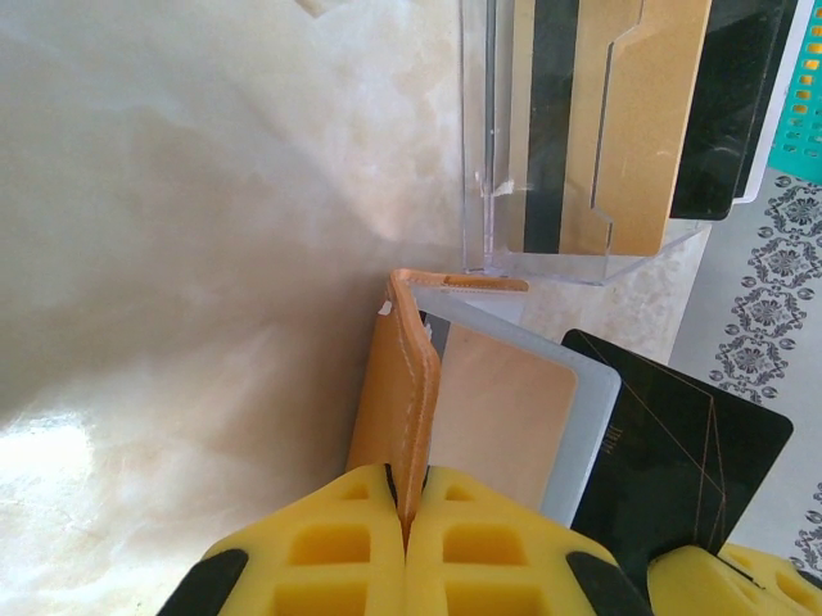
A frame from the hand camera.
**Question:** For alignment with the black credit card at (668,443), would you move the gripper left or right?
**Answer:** right

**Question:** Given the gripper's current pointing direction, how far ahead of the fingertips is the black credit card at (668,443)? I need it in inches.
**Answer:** 1.2

